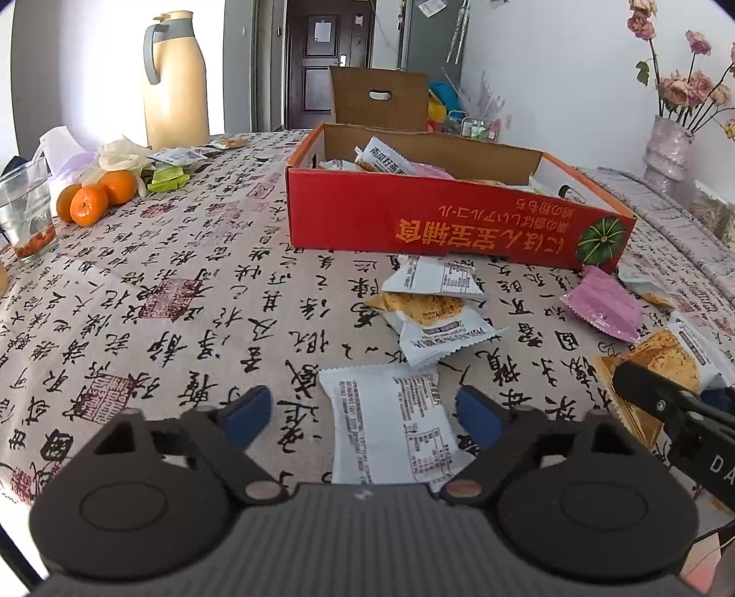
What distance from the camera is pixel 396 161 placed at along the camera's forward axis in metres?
0.277

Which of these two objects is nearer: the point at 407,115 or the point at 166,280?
the point at 166,280

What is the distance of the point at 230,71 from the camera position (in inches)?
87.42

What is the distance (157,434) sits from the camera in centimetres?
7.6

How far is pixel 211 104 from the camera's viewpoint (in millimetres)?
2204

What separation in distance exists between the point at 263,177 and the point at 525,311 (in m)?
0.354

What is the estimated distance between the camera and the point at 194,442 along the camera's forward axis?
0.072 m

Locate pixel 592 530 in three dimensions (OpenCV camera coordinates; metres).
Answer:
(0.039, 0.039, 0.040)

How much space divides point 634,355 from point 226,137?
800 mm

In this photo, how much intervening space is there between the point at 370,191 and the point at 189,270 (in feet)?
0.508

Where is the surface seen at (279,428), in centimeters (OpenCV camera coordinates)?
(-4.1, 5.8, 15.3)

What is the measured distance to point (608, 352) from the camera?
0.669ft

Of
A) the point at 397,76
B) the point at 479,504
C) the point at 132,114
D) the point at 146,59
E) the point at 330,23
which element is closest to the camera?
the point at 479,504

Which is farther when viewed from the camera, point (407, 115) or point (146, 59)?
point (407, 115)

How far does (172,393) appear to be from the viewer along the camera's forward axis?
6.27 inches

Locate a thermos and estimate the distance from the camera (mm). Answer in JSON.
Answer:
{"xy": [175, 78], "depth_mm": 471}

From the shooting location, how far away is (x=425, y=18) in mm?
2169

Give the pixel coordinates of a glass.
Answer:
(28, 216)

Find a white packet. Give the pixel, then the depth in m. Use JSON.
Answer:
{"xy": [391, 423], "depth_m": 0.146}

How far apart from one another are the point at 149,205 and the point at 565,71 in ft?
5.485
